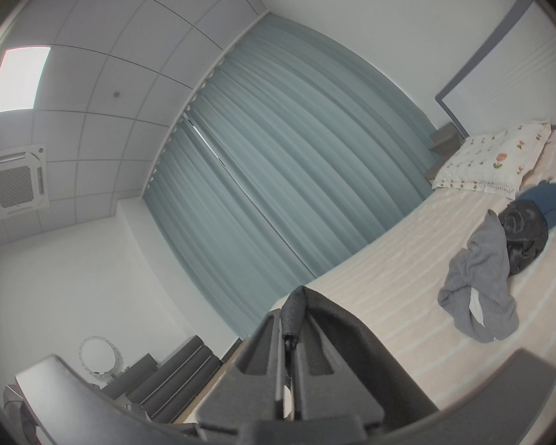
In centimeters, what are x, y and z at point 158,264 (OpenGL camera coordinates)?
(-172.8, -60.0, -209.8)

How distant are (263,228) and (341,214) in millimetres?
763

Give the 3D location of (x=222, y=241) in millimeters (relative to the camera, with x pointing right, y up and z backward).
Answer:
(-647, -227, -1927)

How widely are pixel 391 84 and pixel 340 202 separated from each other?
1.15 meters

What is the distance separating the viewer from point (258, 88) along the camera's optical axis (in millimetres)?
1425

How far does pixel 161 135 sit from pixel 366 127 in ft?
8.09

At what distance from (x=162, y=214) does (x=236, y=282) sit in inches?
61.83

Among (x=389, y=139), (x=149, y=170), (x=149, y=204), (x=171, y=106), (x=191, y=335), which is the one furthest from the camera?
(x=149, y=204)

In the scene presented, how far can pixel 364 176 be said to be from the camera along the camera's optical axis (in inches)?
49.51

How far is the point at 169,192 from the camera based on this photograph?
216.5 cm

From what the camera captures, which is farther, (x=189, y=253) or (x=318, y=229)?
(x=189, y=253)

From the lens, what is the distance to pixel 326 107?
1250 millimetres

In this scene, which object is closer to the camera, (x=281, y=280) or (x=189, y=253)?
(x=281, y=280)

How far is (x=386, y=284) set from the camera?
22.09 inches

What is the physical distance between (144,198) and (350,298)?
10.884 ft

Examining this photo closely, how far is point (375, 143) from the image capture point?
3.844 feet

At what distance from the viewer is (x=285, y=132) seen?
1424mm

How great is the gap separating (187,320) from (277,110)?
8.869 feet

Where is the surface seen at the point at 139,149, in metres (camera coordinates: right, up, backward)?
(-1.879, 0.974, -1.781)

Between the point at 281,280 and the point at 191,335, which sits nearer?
the point at 281,280

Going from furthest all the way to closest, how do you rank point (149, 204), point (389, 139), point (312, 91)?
point (149, 204)
point (312, 91)
point (389, 139)

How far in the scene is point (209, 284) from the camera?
7.178 ft

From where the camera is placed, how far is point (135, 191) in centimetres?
228.9
